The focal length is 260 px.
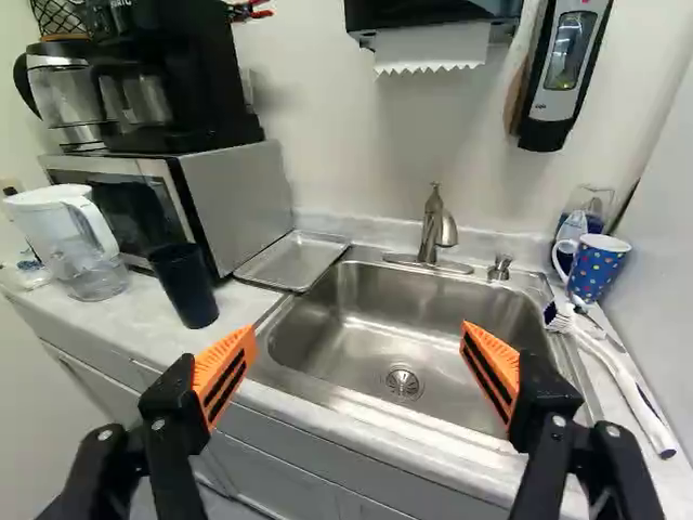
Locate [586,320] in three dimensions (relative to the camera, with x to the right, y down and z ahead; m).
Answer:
(0.468, 0.101, 0.520)

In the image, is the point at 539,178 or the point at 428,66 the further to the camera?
the point at 539,178

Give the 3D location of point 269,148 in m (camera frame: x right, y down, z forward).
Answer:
(-0.258, -0.355, 0.751)

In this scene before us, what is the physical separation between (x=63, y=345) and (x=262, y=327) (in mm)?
612

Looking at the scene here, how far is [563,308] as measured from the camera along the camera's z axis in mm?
545

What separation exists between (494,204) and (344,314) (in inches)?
20.74

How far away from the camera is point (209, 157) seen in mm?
572

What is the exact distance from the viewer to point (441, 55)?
17.20 inches

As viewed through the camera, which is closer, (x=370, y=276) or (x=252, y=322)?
(x=252, y=322)

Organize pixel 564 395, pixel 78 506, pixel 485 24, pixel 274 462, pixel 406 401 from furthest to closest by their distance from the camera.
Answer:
pixel 406 401 → pixel 274 462 → pixel 485 24 → pixel 564 395 → pixel 78 506

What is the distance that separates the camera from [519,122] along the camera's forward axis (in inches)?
21.04

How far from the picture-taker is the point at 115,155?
556mm

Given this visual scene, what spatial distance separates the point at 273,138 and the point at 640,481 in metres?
0.94

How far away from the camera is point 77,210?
507 mm

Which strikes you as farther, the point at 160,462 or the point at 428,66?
the point at 428,66

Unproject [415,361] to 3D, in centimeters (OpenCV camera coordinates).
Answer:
(15.4, 24.1, 68.6)

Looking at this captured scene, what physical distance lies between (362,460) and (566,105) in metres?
0.72

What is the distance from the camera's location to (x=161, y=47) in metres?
0.51

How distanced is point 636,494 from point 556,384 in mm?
42

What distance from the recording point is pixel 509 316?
617 mm

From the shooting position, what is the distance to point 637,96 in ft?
1.61

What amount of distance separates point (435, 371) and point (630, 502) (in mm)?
623

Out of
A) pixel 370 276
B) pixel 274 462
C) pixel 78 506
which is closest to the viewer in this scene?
pixel 78 506
